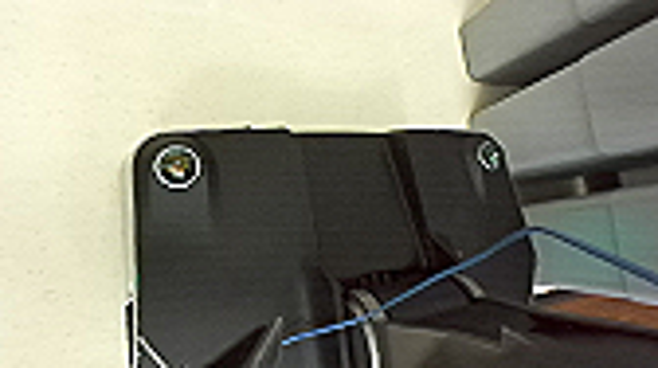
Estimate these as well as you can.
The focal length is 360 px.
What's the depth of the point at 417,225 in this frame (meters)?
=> I'd estimate 0.582 m.
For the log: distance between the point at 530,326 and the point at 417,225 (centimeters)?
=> About 26.7 cm, straight-line.
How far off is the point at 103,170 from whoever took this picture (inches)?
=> About 26.1 in.
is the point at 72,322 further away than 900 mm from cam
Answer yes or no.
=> No.
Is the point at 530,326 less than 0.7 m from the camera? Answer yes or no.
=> Yes.
